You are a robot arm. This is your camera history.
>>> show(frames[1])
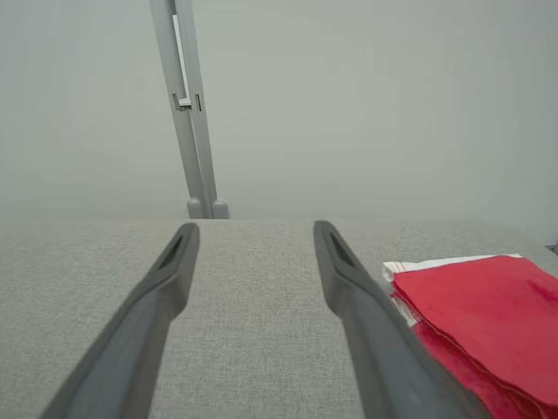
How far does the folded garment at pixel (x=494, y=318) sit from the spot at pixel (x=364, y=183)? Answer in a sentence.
Taking depth into account, the spot at pixel (x=364, y=183) and the folded garment at pixel (x=494, y=318) are 49.5 cm apart.

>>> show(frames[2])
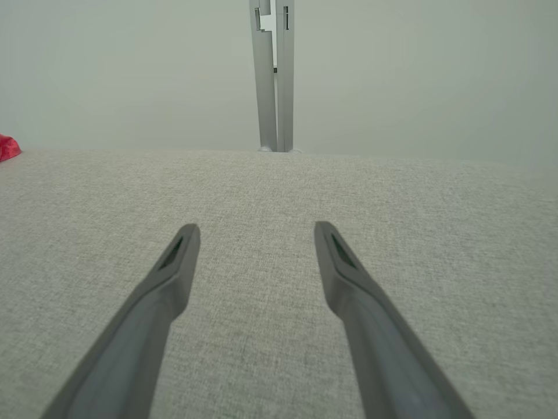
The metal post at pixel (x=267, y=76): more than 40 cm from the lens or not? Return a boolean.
True

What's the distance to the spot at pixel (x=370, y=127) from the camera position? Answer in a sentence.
Looking through the camera, the spot at pixel (x=370, y=127) is about 58.3 cm away.

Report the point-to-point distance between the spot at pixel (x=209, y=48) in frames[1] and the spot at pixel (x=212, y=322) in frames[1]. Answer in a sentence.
In the real scene, the spot at pixel (x=209, y=48) in frames[1] and the spot at pixel (x=212, y=322) in frames[1] are separated by 52.1 cm, point to point.

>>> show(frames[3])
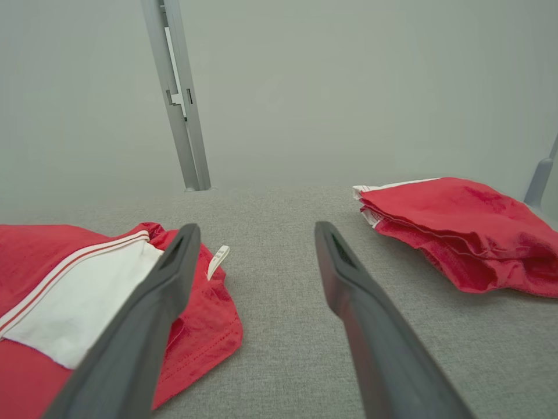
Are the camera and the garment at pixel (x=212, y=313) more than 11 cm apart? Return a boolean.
True

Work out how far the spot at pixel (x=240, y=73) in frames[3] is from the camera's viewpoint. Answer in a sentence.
The picture puts the spot at pixel (x=240, y=73) in frames[3] at a depth of 66.1 cm.

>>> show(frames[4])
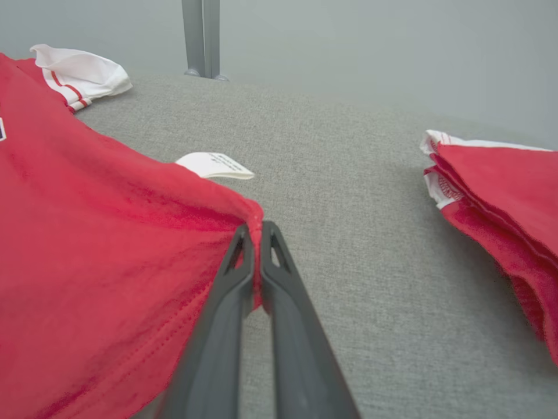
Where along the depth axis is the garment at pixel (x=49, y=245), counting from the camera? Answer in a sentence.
The distance between the lens and the garment at pixel (x=49, y=245) is 14.1 cm.

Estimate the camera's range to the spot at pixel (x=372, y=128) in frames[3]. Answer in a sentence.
The z-distance from the camera to the spot at pixel (x=372, y=128) in frames[3] is 75.4 cm.

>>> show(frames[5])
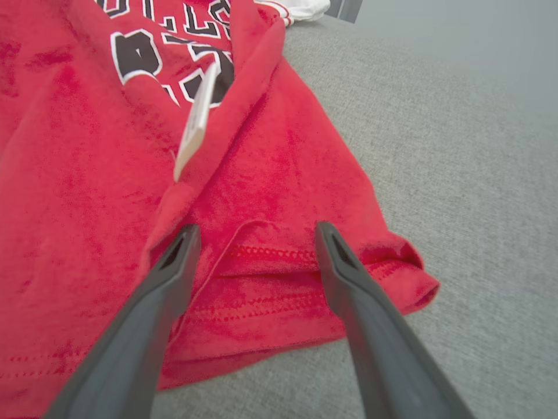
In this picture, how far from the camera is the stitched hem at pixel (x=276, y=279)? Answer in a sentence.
From where the picture was taken, the stitched hem at pixel (x=276, y=279) is about 11.6 cm away.

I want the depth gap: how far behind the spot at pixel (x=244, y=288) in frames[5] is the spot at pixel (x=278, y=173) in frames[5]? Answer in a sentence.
With the spot at pixel (x=244, y=288) in frames[5] set to zero depth, the spot at pixel (x=278, y=173) in frames[5] sits at 2.4 cm.

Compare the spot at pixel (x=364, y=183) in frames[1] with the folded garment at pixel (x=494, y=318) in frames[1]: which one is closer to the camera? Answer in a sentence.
Weighing the spot at pixel (x=364, y=183) in frames[1] against the folded garment at pixel (x=494, y=318) in frames[1] for camera distance, the nearer is the folded garment at pixel (x=494, y=318) in frames[1].

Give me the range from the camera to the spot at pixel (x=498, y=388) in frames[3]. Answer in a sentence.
The z-distance from the camera to the spot at pixel (x=498, y=388) in frames[3] is 19.5 cm.

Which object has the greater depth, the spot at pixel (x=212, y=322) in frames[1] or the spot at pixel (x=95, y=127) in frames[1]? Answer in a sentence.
Out of the spot at pixel (x=212, y=322) in frames[1] and the spot at pixel (x=95, y=127) in frames[1], the one further from the camera is the spot at pixel (x=95, y=127) in frames[1].

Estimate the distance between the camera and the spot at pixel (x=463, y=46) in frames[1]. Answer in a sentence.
The spot at pixel (x=463, y=46) in frames[1] is at a depth of 56.5 cm.

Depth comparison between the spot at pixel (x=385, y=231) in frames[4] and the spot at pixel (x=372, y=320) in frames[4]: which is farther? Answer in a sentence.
Comparing the spot at pixel (x=385, y=231) in frames[4] with the spot at pixel (x=372, y=320) in frames[4], the object at greater depth is the spot at pixel (x=385, y=231) in frames[4].

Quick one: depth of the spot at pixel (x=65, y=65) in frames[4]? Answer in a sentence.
The picture puts the spot at pixel (x=65, y=65) in frames[4] at a depth of 25.0 cm.

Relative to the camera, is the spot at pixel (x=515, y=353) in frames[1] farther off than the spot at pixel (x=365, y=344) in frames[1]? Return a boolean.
True

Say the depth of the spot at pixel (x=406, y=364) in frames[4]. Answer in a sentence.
The spot at pixel (x=406, y=364) in frames[4] has a depth from the camera of 15.0 cm.

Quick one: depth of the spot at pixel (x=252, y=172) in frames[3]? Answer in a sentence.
The range from the camera to the spot at pixel (x=252, y=172) in frames[3] is 78.4 cm.

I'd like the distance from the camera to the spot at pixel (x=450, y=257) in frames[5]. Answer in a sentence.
Seen from the camera, the spot at pixel (x=450, y=257) in frames[5] lies at a depth of 14.2 cm.

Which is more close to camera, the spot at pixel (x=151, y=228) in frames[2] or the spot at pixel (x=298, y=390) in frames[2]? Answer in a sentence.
Of the spot at pixel (x=151, y=228) in frames[2] and the spot at pixel (x=298, y=390) in frames[2], the shallower in depth is the spot at pixel (x=298, y=390) in frames[2].

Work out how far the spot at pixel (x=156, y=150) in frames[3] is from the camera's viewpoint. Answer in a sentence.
The spot at pixel (x=156, y=150) in frames[3] is at a depth of 74.5 cm.

